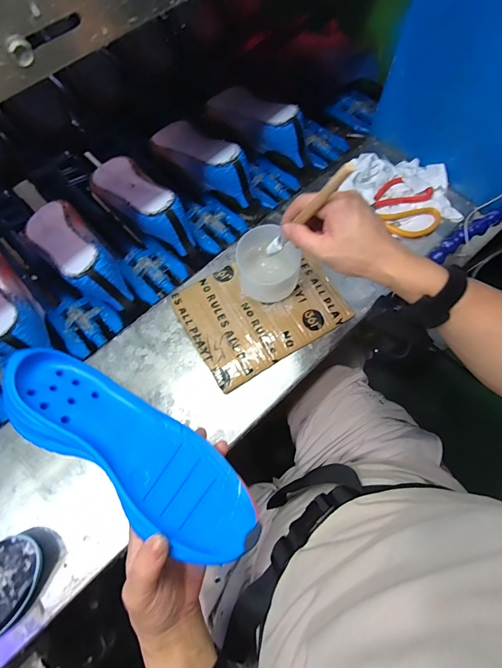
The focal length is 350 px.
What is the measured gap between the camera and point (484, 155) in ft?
1.86

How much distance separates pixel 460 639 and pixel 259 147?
0.74 metres

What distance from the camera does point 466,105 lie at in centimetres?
54.3

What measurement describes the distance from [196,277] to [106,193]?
0.759 feet

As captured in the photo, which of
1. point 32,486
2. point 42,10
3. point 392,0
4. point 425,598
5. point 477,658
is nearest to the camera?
point 477,658

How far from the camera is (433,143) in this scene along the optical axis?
24.09 inches

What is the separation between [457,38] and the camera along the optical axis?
49.6cm

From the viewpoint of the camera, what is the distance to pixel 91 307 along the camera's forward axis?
589 mm

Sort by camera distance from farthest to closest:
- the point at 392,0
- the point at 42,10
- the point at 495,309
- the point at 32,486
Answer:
the point at 392,0, the point at 32,486, the point at 495,309, the point at 42,10

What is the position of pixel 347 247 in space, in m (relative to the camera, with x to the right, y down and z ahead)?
(0.098, -0.088, 0.351)

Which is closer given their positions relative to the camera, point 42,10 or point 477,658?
point 477,658

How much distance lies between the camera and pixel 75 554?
43.3 centimetres

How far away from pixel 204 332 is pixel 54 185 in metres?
0.48

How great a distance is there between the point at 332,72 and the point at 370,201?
1.255ft

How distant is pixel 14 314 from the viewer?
1.575 feet

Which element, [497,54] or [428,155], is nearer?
[497,54]

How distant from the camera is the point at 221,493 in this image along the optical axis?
0.34 metres

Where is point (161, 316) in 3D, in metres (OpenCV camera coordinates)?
(-0.139, -0.028, 0.538)

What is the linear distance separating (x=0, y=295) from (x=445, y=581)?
61.7 centimetres

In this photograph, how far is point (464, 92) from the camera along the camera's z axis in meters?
0.53

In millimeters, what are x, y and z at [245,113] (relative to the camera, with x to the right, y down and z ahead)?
(-11, -415, 648)

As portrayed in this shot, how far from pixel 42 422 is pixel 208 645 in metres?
0.27

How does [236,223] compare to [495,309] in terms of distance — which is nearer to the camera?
[495,309]
